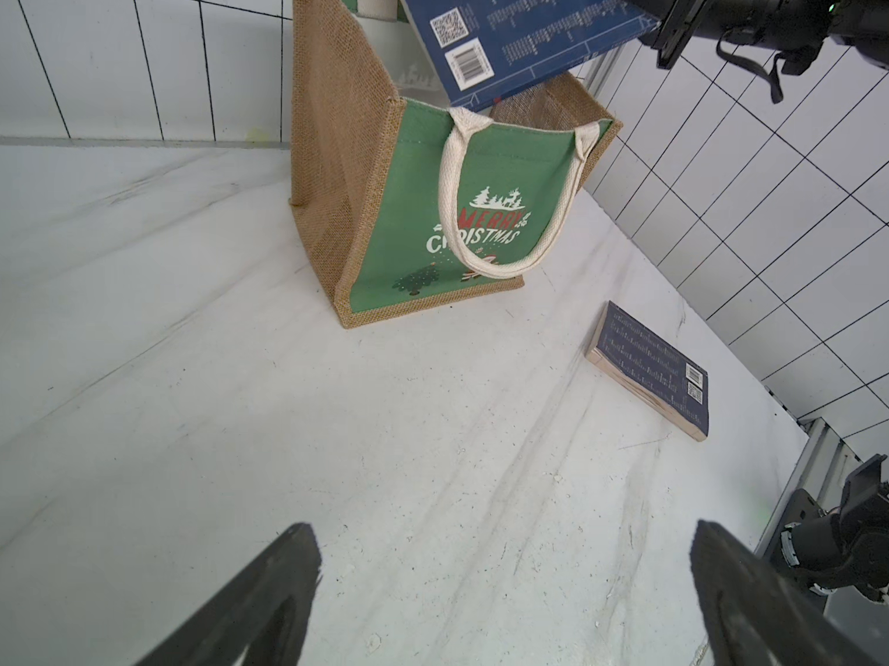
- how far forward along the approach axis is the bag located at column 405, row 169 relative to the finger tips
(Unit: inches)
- Around 9.4 in forward.
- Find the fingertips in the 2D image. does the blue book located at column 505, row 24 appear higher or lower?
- The blue book located at column 505, row 24 is higher in the 2D image.
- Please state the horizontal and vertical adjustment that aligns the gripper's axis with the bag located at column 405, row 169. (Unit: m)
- You'd move 0.066 m to the left and 0.050 m up.
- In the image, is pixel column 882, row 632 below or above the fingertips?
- In the image, pixel column 882, row 632 is below the fingertips.
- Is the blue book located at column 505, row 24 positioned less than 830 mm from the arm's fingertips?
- yep
